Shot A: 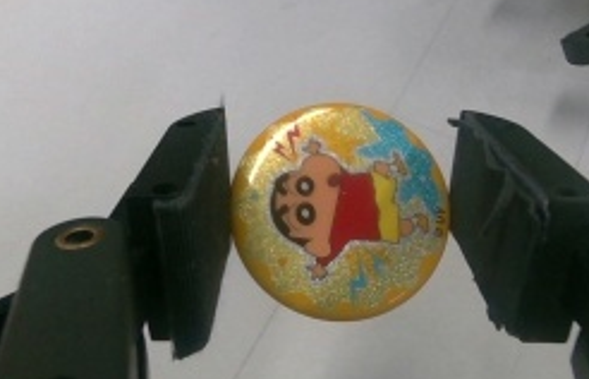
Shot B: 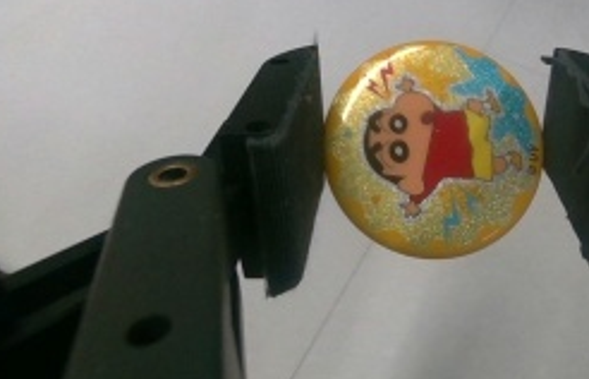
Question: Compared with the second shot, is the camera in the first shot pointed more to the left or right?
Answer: right

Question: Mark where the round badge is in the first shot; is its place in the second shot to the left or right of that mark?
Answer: right

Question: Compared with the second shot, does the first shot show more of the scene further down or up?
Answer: up

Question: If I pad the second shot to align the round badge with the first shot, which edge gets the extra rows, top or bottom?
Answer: top

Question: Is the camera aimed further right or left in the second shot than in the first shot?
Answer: left

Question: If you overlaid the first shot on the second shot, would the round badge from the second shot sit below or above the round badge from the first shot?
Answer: above

